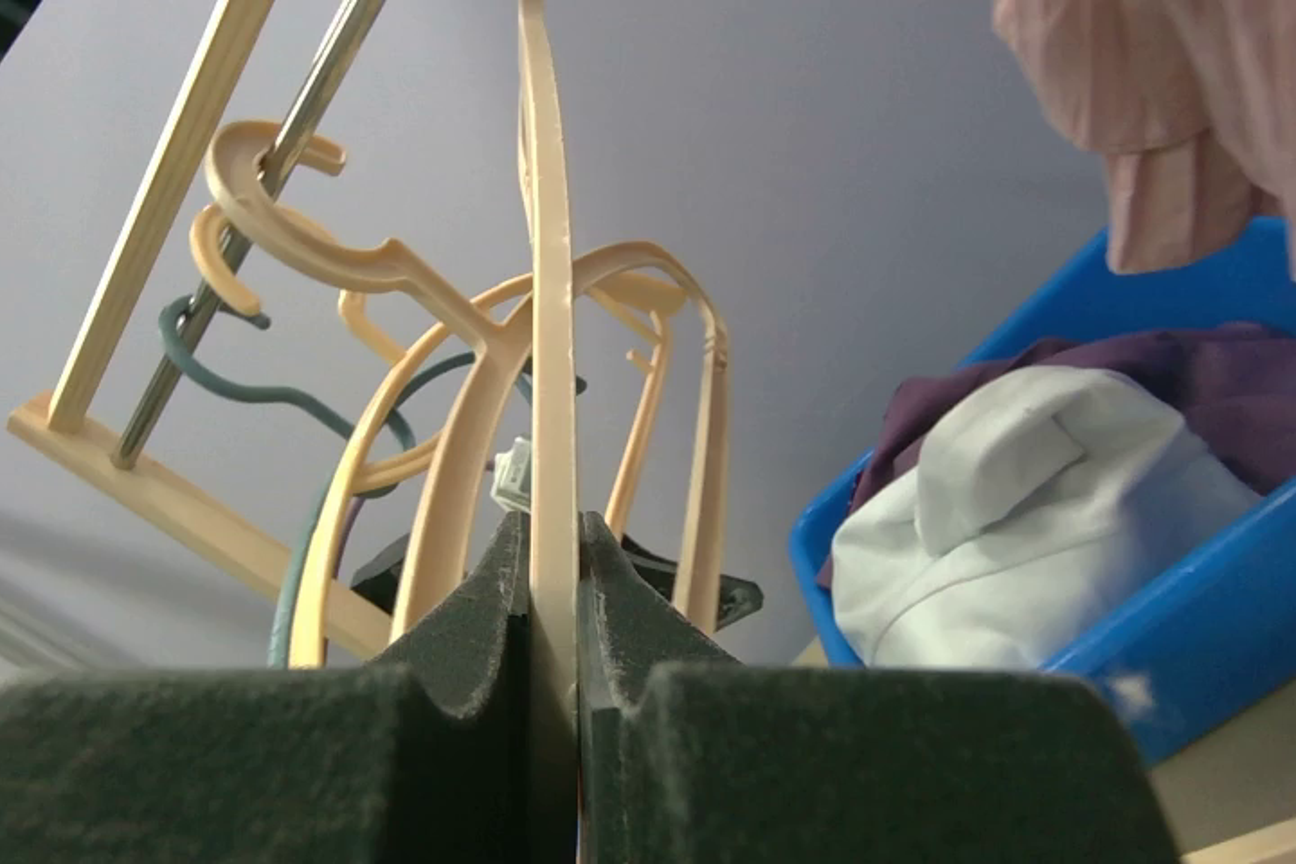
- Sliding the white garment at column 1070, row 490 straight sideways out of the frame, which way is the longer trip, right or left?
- Left.
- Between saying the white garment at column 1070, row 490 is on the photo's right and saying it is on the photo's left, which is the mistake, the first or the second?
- The second.
